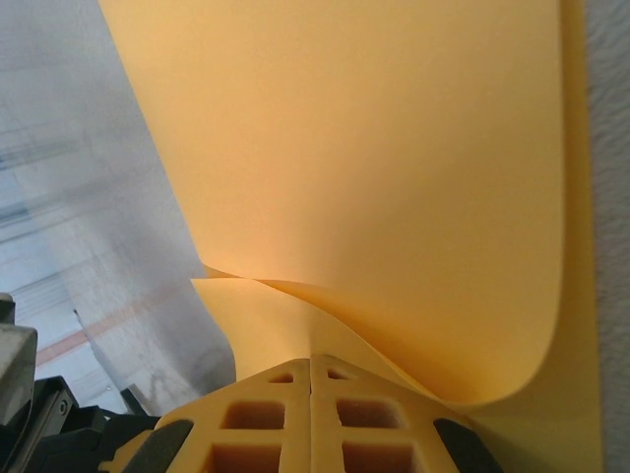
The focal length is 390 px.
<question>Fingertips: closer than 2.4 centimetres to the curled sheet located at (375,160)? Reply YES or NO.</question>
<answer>NO</answer>
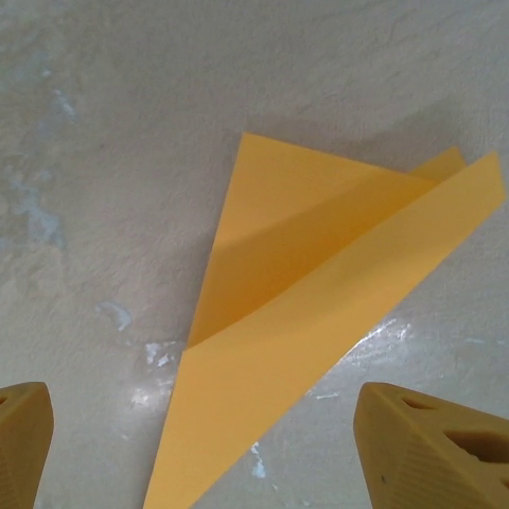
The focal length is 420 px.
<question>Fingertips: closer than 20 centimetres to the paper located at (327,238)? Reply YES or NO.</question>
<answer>YES</answer>
